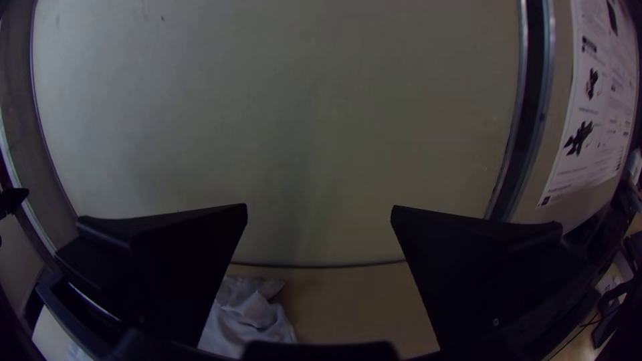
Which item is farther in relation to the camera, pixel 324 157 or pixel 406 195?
pixel 406 195

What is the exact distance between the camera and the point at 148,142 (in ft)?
1.272

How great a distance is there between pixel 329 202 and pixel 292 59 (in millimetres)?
264

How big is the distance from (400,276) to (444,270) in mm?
471

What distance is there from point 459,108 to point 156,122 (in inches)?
22.35

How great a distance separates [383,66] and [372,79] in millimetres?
26

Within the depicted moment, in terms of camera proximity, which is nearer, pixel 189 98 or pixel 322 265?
pixel 189 98

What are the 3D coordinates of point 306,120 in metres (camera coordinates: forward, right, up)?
(0.363, -0.021, 0.051)

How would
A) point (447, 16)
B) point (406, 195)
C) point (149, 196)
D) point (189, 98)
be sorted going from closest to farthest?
1. point (447, 16)
2. point (189, 98)
3. point (406, 195)
4. point (149, 196)

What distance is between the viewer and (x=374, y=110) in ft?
1.152

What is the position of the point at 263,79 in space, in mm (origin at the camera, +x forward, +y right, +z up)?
(336, -87, 113)

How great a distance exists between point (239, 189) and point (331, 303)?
0.981ft

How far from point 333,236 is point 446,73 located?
38.5 centimetres

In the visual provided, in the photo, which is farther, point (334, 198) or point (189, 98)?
point (334, 198)

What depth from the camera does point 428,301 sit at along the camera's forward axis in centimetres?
6.7

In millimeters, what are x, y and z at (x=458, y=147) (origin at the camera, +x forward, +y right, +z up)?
(372, 257, 9)

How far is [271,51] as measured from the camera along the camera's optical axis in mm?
317

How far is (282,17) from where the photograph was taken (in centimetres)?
29.5

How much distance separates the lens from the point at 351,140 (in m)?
0.374

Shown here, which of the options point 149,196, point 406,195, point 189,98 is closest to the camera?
point 189,98

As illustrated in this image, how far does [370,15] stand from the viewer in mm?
288

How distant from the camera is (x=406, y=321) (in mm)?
338

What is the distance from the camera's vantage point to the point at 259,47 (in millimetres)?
314
